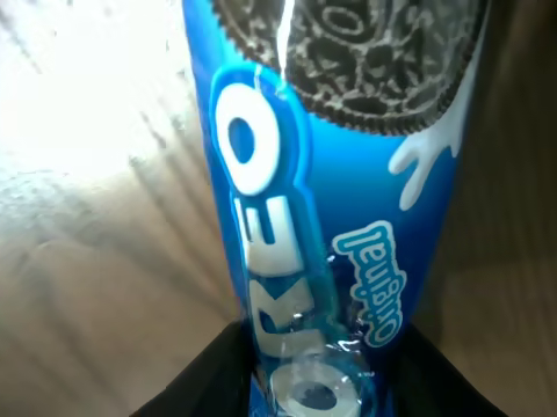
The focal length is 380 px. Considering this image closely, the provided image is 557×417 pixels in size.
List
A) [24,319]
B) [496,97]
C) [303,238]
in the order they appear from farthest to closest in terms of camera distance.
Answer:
[24,319]
[496,97]
[303,238]

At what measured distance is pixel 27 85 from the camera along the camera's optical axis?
9.3 cm

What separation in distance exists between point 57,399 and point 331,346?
0.481 feet

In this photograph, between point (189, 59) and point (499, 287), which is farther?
point (499, 287)

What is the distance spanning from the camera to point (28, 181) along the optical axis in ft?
0.351

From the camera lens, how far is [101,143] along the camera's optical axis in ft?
0.323

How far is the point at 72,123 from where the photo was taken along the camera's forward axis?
97 mm

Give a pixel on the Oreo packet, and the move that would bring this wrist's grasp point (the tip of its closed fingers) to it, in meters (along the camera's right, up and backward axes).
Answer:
(326, 232), offset (-0.001, 0.030, 0.036)

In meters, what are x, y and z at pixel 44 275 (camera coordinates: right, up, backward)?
(-0.073, -0.021, -0.125)

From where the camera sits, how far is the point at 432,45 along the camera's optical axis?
47mm

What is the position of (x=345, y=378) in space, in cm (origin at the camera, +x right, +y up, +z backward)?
(1.3, -3.2, -7.1)

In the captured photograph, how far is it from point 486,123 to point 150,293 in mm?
110

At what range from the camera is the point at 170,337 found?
13.6 cm

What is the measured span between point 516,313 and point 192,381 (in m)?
0.104

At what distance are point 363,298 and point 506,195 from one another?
0.057 metres

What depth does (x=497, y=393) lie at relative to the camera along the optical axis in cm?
13.6

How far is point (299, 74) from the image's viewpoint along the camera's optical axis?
49 millimetres
